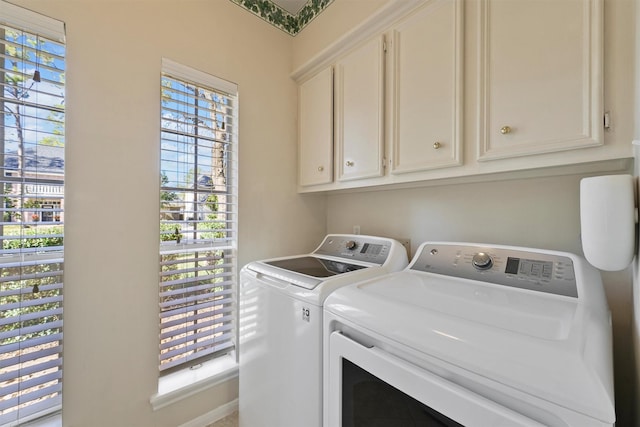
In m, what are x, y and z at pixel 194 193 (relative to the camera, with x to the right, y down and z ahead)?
(-0.74, -0.12, 1.53)

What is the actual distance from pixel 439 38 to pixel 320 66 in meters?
0.82

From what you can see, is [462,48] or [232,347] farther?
[232,347]

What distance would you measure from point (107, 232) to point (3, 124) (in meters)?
0.56

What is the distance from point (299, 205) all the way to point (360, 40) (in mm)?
1127

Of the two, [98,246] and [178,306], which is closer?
[98,246]

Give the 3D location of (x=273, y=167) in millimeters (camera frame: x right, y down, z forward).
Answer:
(-332, -328, 1841)

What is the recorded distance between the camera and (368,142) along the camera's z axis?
4.74 feet

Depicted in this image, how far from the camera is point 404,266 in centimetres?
137

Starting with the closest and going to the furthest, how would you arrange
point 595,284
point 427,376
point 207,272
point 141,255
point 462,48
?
1. point 427,376
2. point 595,284
3. point 462,48
4. point 141,255
5. point 207,272

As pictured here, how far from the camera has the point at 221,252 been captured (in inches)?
65.0

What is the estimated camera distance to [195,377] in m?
1.51

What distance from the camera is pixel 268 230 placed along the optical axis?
1.82 meters

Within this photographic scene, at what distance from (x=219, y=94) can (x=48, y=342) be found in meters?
1.50

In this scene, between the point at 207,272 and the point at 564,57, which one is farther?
the point at 207,272

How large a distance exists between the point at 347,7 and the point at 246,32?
67 cm

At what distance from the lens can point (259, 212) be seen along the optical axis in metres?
1.77

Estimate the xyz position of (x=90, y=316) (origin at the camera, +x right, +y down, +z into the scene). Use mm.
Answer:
(-1062, 477, 1194)

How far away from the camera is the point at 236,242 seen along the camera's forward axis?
65.7 inches

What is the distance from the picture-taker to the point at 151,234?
1365 millimetres

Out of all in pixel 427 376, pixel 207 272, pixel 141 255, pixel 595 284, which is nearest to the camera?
pixel 427 376

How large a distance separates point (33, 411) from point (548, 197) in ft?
8.01

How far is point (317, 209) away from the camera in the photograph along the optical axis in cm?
212
